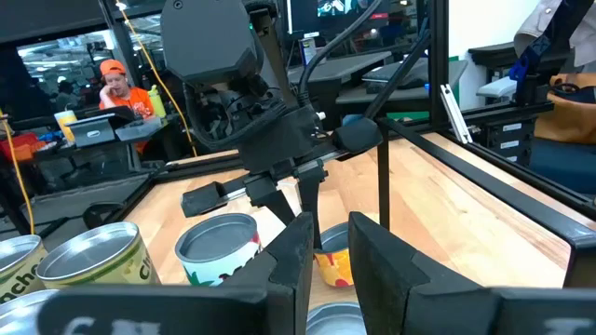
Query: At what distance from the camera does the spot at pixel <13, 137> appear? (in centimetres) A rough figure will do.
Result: about 203 centimetres
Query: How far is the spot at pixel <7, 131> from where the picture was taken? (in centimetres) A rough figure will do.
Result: about 191 centimetres
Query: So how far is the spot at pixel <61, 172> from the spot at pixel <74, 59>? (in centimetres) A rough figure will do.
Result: about 131 centimetres
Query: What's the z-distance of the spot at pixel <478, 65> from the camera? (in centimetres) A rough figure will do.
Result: about 312 centimetres
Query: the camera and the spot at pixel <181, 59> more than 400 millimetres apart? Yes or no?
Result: no
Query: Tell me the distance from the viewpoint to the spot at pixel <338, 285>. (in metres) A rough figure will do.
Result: about 0.29 metres
